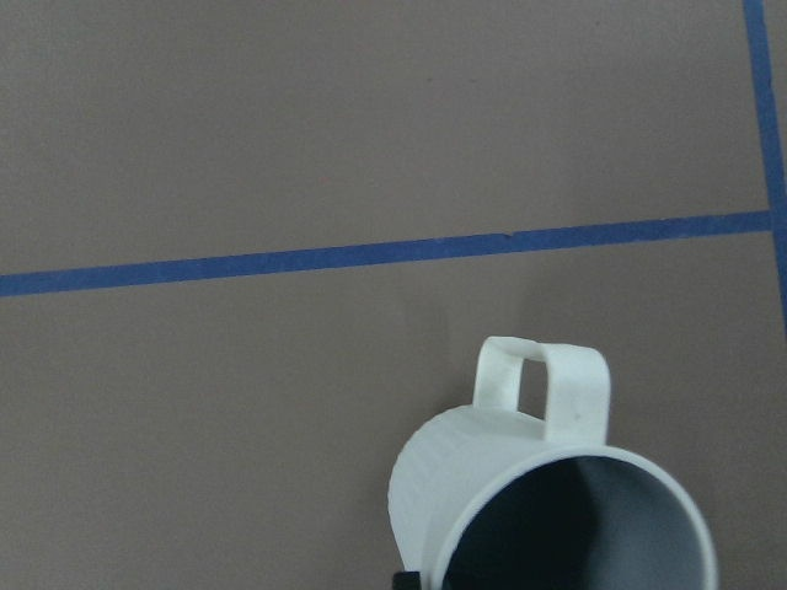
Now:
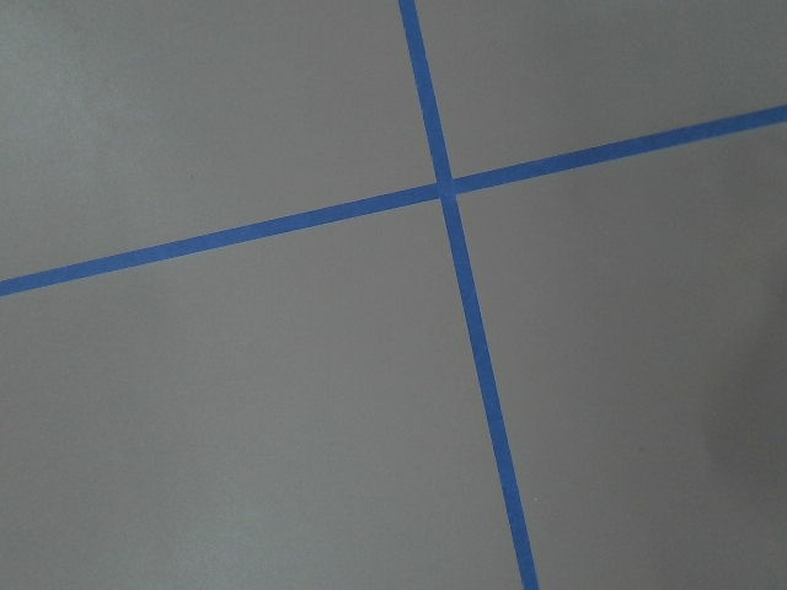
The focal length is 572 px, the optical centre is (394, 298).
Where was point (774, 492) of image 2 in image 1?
out of view
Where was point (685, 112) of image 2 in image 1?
[265, 233]
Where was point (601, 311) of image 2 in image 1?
[123, 482]
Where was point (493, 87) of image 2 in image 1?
[25, 166]
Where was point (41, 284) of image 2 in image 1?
out of view
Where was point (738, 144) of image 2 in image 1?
[326, 283]
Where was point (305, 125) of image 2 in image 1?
out of view
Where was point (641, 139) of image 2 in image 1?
[205, 260]
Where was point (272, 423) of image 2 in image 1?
out of view
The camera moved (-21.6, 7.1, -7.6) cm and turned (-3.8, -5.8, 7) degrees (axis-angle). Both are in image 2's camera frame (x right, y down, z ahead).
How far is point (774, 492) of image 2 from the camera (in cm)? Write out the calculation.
Match in image 1: out of view, so can't triangulate
Depth by eye ~ 34.9 cm
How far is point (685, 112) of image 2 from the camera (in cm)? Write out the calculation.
Match in image 1: (265, 233)
Lens distortion: small
With the camera's turn undone = (265, 233) rotated by (3.8, 5.8, -7) degrees = (315, 208)
Shift in x = 315 - 685 = -370 px
Pixels from centre = 315 - 394 = -79 px
Depth = (focal length * move right - pixels from centre * move ahead) / shift = (572 * (-21.6) - (-79) * (-7.6)) / (-370) = (-12355.2 - 600.4) / (-370) = -12955.6 / (-370) = 35.0 cm
